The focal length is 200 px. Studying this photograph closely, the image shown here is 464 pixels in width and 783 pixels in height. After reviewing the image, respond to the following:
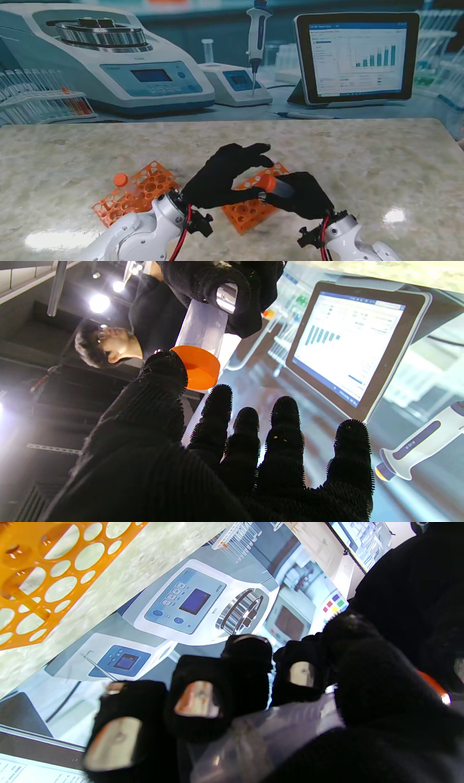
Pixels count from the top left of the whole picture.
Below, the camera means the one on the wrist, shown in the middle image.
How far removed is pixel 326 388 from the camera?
0.665m

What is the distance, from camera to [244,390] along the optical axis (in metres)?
0.987

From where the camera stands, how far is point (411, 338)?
521 mm

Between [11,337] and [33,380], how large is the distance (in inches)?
51.14

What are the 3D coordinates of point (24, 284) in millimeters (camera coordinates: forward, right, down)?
(3143, -3345, -1729)

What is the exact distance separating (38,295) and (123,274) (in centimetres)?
157.3

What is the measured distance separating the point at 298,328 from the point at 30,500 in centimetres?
225.7

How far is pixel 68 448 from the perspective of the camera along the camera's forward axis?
79.14 inches

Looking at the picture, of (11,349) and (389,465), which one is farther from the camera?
(11,349)

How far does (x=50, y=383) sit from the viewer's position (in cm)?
256.5

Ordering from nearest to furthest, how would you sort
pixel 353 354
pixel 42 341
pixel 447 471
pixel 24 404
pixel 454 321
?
pixel 447 471 < pixel 454 321 < pixel 353 354 < pixel 24 404 < pixel 42 341

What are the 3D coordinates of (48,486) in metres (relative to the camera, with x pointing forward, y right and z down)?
(1.637, -1.528, 0.804)

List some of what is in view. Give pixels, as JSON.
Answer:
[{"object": "clear test tube", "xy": [203, 330]}]

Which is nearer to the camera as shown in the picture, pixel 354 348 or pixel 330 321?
pixel 354 348

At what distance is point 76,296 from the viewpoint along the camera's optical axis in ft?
12.136

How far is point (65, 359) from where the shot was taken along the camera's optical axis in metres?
2.848

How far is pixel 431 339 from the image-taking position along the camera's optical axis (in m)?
0.486

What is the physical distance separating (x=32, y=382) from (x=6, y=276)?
1.903 meters
